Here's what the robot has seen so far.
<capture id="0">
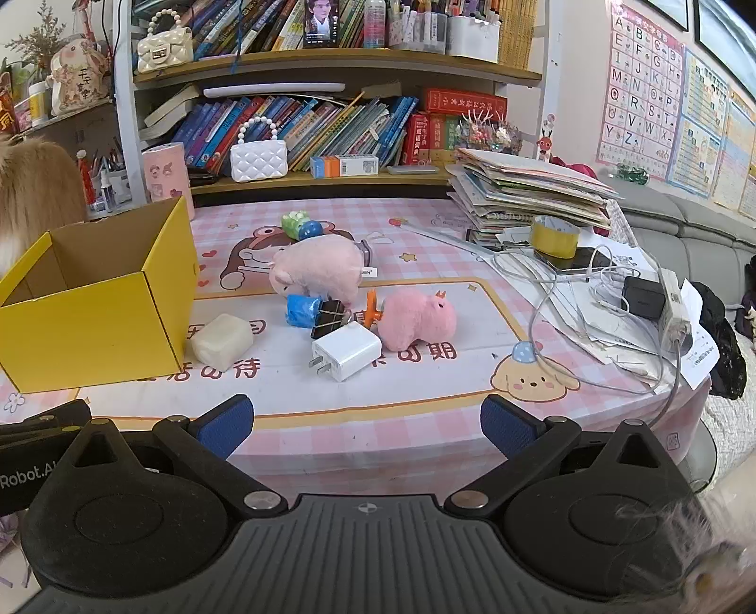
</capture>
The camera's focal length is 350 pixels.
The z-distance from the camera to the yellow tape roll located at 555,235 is 501 mm.
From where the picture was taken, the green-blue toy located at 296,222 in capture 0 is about 544 mm away.
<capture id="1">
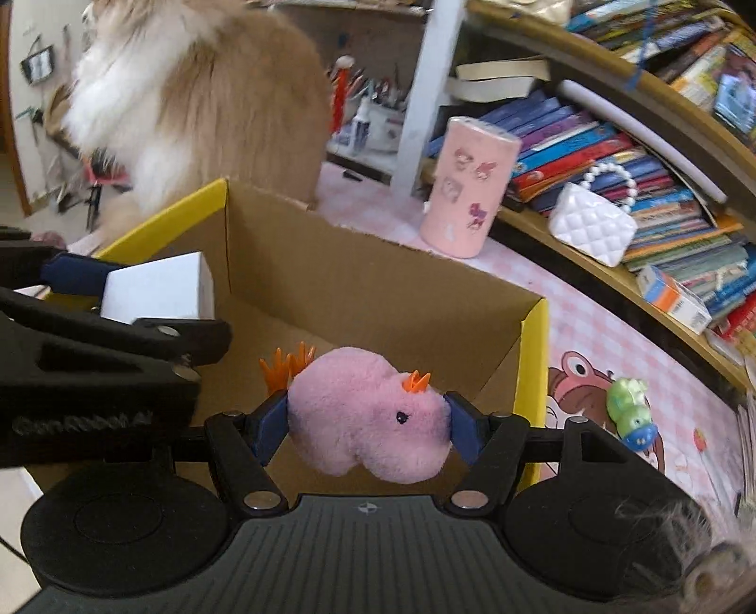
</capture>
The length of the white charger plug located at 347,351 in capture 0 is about 66 mm.
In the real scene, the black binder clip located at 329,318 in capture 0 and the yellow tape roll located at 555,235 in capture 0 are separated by 393 mm, point to point.
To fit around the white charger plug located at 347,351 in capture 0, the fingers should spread 46 mm.
